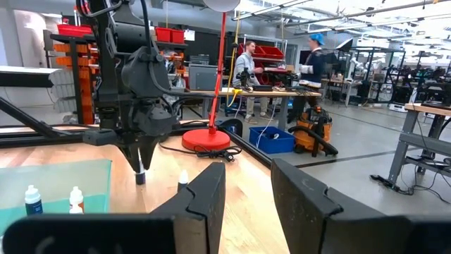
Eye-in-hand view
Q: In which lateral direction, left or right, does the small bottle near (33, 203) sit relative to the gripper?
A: Left.
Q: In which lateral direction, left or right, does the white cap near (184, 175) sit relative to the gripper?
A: Left.
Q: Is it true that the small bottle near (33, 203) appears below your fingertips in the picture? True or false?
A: True.
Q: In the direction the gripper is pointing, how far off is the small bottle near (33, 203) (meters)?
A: 0.185 m.
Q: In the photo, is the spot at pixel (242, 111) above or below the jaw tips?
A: Above.
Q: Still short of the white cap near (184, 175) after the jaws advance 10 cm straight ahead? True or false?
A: True.
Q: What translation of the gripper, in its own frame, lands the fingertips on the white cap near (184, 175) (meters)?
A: 0.092 m to the left, 0.181 m down and 0.281 m forward.
